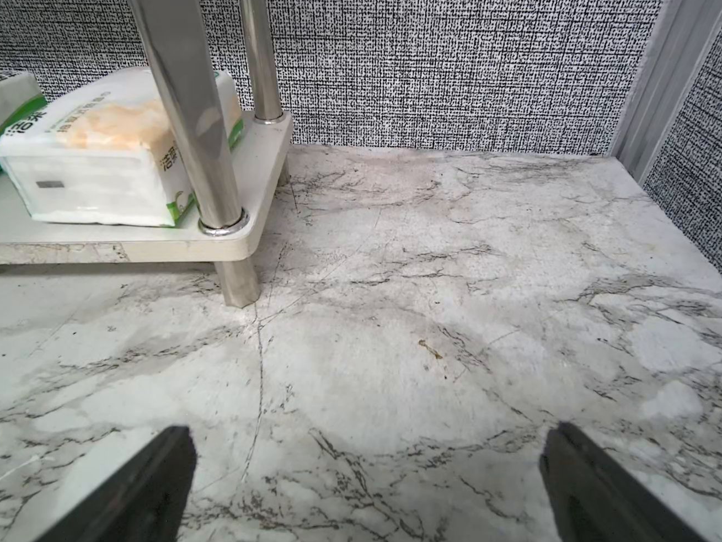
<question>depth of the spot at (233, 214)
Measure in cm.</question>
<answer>22.8</answer>
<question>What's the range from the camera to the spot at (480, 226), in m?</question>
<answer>0.337</answer>
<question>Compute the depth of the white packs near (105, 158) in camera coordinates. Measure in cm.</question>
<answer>20.0</answer>
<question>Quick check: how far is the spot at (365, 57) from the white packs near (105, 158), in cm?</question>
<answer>32.4</answer>
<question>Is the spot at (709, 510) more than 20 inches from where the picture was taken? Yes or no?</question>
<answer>No.</answer>
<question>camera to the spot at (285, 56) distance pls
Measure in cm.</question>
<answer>43.6</answer>
